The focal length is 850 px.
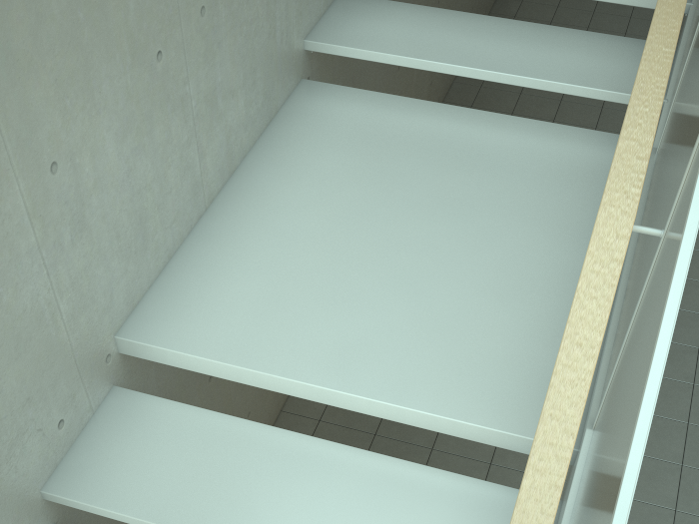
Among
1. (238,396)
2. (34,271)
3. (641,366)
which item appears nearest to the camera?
(641,366)

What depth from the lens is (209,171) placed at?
3374mm

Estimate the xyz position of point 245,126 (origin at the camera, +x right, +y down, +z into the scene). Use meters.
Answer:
(-0.40, -0.49, 3.64)

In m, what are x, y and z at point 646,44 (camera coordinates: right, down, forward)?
(0.79, -0.54, 2.58)

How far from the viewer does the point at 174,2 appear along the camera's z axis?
9.71 feet

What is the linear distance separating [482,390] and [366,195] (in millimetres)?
1093

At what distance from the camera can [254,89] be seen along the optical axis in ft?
12.1

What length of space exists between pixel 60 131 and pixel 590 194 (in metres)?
1.98

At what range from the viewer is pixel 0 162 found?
2205 millimetres

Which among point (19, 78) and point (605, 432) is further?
point (19, 78)

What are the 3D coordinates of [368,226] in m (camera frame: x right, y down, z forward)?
(0.07, -0.12, 3.33)

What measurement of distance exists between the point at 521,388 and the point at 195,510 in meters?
1.07

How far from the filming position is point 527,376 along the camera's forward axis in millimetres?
2702

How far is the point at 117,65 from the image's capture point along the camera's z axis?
268 cm

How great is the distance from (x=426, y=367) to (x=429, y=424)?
8.2 inches

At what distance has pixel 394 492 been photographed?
2505mm

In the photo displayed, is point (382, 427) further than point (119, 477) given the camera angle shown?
Yes

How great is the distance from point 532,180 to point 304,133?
948mm

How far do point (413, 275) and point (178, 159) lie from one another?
2.89 feet

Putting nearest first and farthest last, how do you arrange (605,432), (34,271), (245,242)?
1. (605,432)
2. (34,271)
3. (245,242)

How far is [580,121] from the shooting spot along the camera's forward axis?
727 cm

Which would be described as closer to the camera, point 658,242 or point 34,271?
point 658,242

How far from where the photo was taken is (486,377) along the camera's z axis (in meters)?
2.70
